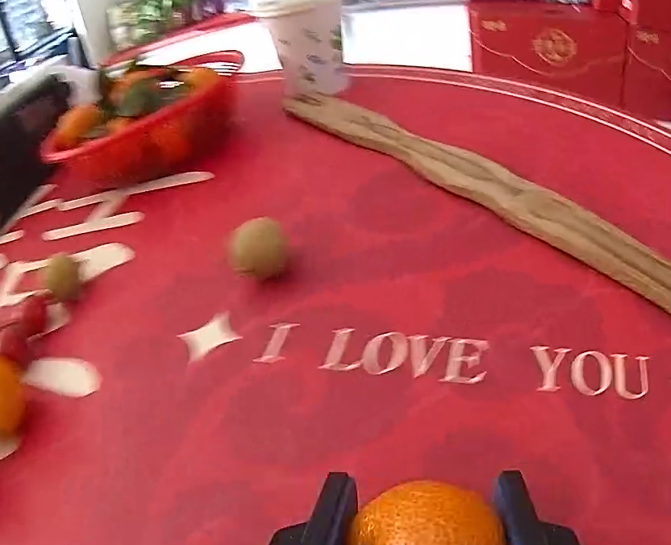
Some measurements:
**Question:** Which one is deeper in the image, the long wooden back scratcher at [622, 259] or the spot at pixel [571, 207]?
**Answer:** The spot at pixel [571, 207] is the more distant one.

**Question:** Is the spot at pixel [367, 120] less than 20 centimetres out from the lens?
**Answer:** no

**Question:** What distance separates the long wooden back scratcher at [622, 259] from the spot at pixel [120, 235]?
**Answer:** About 27.3 centimetres apart.

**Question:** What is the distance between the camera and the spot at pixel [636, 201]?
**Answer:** It's roughly 21.2 centimetres from the lens.

